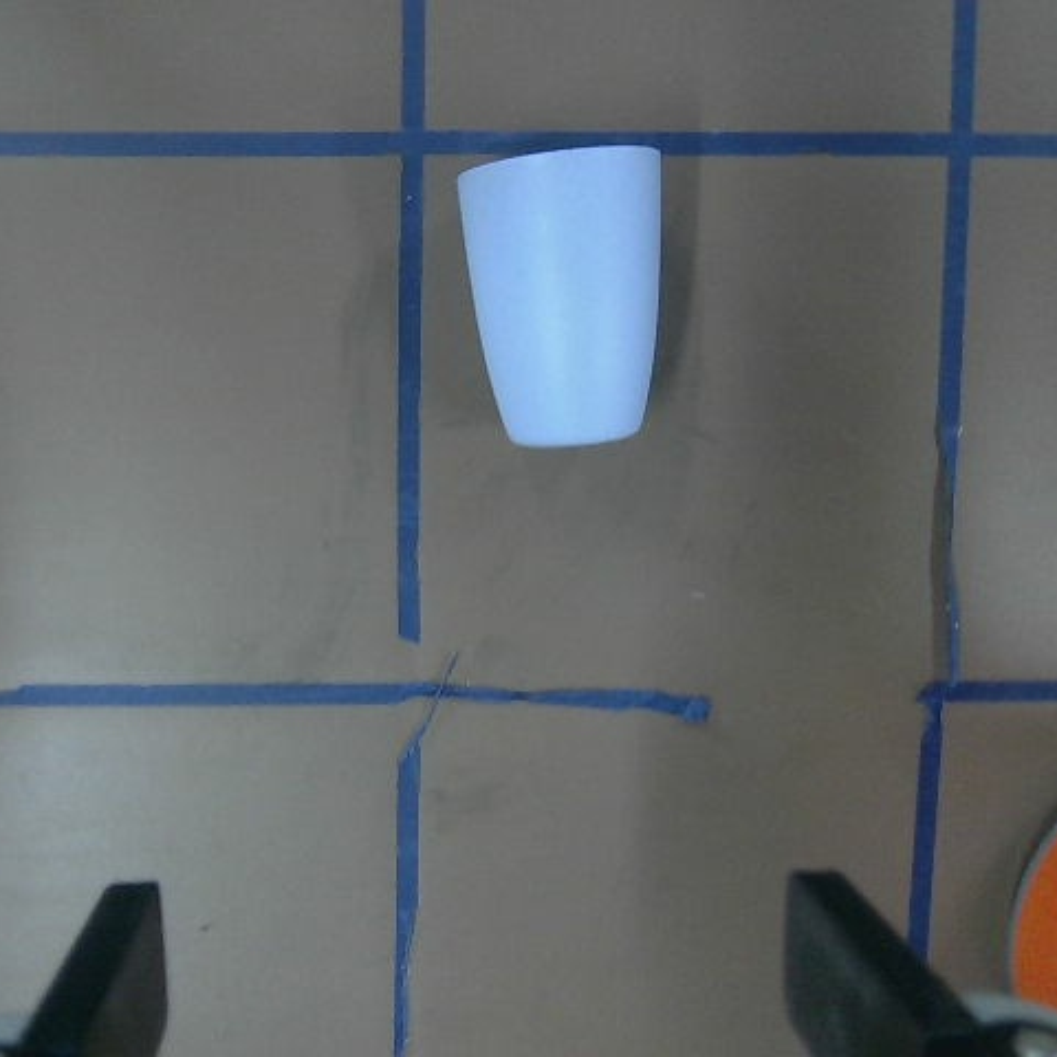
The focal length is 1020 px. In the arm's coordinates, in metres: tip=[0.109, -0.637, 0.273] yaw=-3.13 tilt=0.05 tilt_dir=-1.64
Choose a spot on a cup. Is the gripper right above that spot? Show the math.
Cup: pixel (560, 225)
Going straight down, the gripper lands at: (419, 630)
Error right in the image ≈ 0.053 m
Error up in the image ≈ 0.160 m
Image right, in the arm's axes = (cos(yaw), sin(yaw)) = (cos(-3.13), sin(-3.13)) = (-1.000, -0.012)
Image up, in the arm's axes = (-sin(yaw), cos(yaw)) = (0.012, -1.000)
Move = error right × image right + error up × image up = 0.053 × (-1.000, -0.012) + 0.160 × (0.012, -1.000) = (-0.051, -0.161) m
Goal = tip + move = (0.109, -0.637) + (-0.051, -0.161) = (0.058, -0.798) m
Length of the move = √((-0.051)² + (-0.161)²) = 0.169 m
Lined up (within 0.02 m)? 0.169 ≥ 0.02, so no
